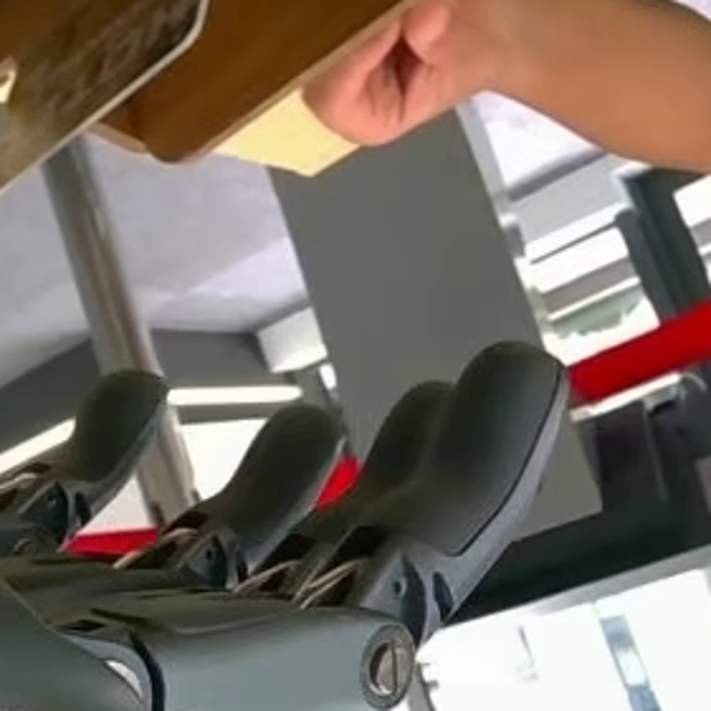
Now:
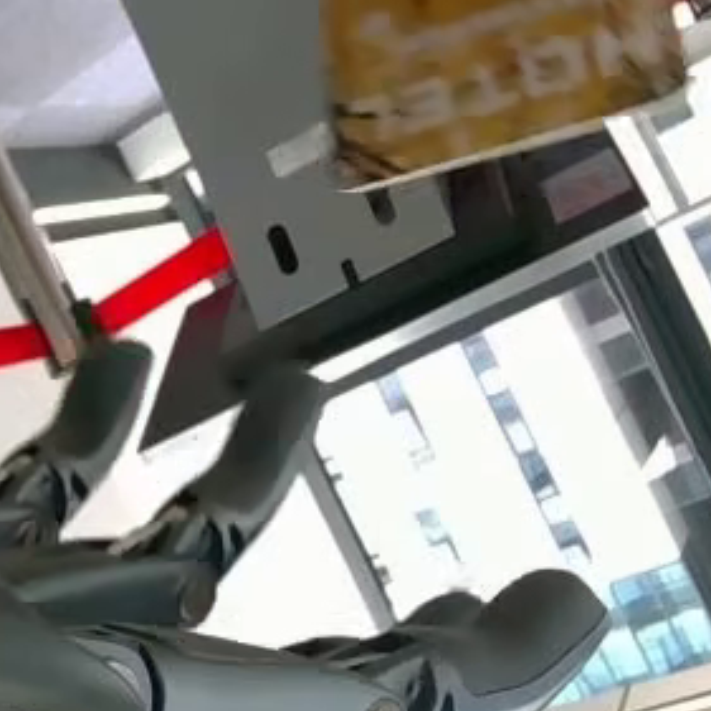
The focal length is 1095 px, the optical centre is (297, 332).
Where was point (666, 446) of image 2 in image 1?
out of view
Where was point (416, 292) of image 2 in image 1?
[553, 564]
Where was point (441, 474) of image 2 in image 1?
[544, 698]
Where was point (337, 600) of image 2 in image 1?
out of view
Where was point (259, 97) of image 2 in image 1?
[413, 342]
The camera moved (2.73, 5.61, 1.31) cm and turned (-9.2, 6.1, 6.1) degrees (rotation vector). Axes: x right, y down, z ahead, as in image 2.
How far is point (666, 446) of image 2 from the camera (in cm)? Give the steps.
Match in image 1: out of view, so can't triangulate
Depth ≈ 365.0 cm
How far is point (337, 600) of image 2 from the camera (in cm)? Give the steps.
Match in image 1: out of view, so can't triangulate
Depth ≈ 387.9 cm
